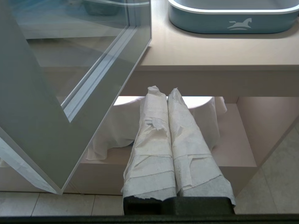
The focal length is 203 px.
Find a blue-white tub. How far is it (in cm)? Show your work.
Location: (237, 15)
Edge pixels: (168, 17), (298, 17)
Size in pixels = 298 − 168 = 130 px
Actual size ≈ 32.0 cm
Depth = focal length × actual size ÷ size in pixels = 203 × 32.0 ÷ 130 = 50.0 cm
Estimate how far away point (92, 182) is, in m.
1.00
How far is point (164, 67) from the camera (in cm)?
44.4
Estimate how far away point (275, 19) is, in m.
0.48
